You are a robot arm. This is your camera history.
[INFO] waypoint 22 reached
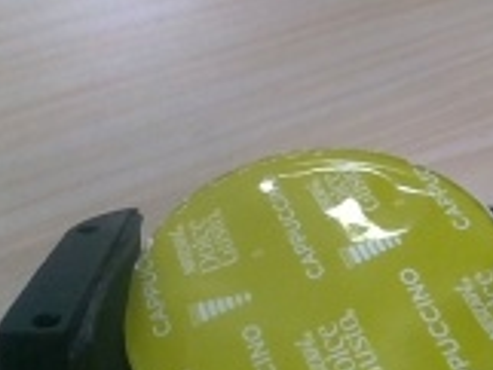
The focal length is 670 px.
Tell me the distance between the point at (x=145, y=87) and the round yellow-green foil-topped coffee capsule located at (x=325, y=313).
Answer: About 13.4 centimeters.
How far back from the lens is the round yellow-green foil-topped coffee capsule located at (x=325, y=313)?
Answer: About 7.5 centimeters.
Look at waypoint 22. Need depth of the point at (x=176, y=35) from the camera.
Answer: About 21.0 centimeters.
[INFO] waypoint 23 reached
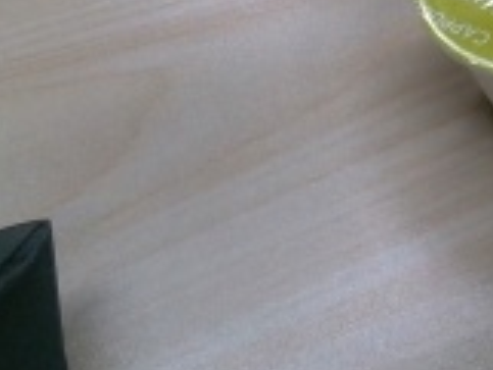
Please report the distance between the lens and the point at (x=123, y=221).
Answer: About 12.2 centimeters.
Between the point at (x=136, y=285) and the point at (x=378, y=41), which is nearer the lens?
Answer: The point at (x=136, y=285).
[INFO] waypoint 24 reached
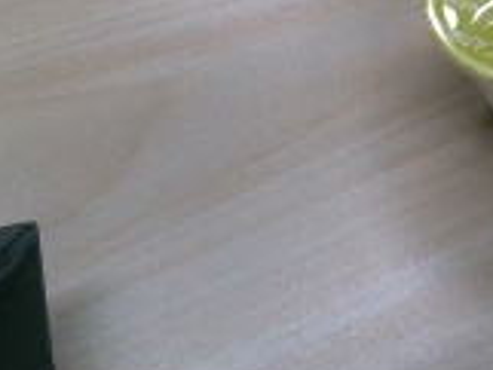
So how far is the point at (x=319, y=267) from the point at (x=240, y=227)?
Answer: About 1.6 centimeters.
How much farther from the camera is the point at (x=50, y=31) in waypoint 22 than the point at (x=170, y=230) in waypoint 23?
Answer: 8.4 centimeters.
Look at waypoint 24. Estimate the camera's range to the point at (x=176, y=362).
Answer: About 10.7 centimeters.
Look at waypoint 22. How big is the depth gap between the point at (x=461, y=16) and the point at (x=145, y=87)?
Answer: About 3.5 centimeters.
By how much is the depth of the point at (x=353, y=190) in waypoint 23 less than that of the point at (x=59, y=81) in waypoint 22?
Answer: 6.8 centimeters.
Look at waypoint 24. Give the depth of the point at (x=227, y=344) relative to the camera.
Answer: About 10.9 centimeters.
